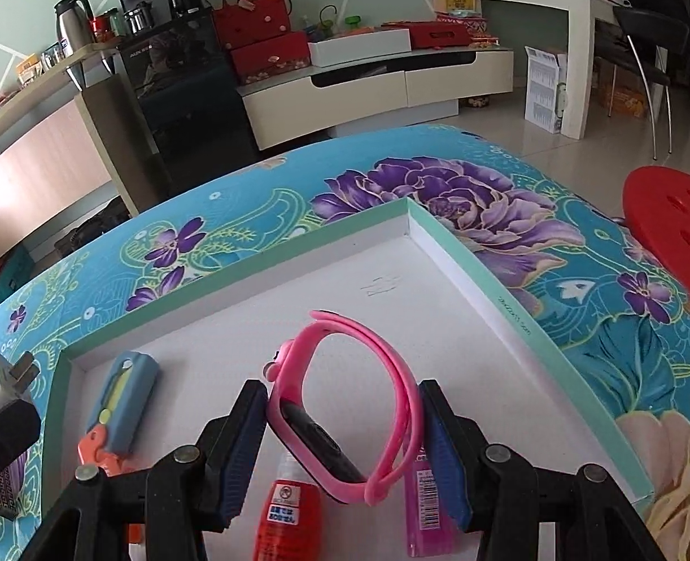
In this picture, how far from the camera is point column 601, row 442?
10.9cm
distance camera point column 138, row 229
33.3cm
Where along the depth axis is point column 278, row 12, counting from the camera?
105.1cm
